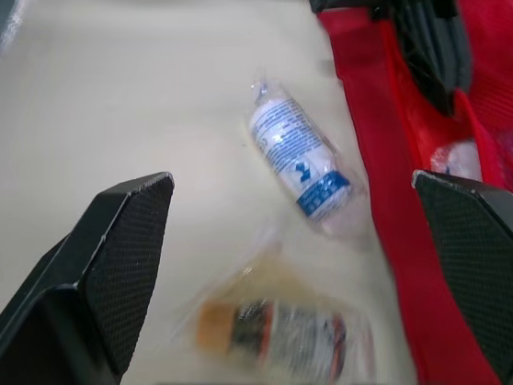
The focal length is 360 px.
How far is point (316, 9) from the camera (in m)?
0.19
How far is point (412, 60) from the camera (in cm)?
19.4
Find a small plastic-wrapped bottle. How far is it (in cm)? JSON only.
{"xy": [328, 192], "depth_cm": 17.3}
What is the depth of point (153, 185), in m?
0.09
